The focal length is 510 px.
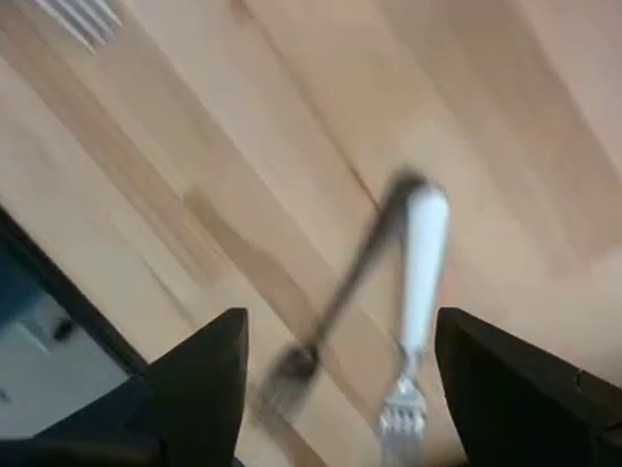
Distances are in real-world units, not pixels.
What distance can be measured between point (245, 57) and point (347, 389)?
0.19m

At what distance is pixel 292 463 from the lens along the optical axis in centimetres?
32.6

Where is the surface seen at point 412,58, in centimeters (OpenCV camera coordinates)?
(4.3, -7.3, 21.6)

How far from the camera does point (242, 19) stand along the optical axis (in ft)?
0.73

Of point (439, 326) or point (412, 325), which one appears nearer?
point (439, 326)

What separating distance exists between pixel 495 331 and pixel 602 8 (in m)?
0.17

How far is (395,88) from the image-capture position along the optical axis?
0.729 feet

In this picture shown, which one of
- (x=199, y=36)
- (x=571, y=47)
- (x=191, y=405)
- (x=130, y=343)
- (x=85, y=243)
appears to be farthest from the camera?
(x=130, y=343)

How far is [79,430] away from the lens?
0.06 meters

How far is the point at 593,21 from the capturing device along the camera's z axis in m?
0.20

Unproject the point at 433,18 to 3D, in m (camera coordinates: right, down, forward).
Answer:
(0.049, -0.087, 0.208)

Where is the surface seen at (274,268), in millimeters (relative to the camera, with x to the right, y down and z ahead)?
(-19, 19, 271)

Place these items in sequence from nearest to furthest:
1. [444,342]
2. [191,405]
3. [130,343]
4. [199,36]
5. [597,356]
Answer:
1. [191,405]
2. [444,342]
3. [199,36]
4. [597,356]
5. [130,343]

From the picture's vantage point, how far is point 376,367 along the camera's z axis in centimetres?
28.2

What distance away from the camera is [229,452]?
0.09 m

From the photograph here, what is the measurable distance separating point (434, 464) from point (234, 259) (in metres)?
0.17

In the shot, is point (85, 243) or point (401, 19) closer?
point (401, 19)

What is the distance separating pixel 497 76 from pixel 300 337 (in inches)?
6.53

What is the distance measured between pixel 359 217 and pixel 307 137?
0.150 feet

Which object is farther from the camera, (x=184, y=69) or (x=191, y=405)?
(x=184, y=69)

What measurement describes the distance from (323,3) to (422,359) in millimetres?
183

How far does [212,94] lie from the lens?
0.787 ft

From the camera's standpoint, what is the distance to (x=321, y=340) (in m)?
0.28
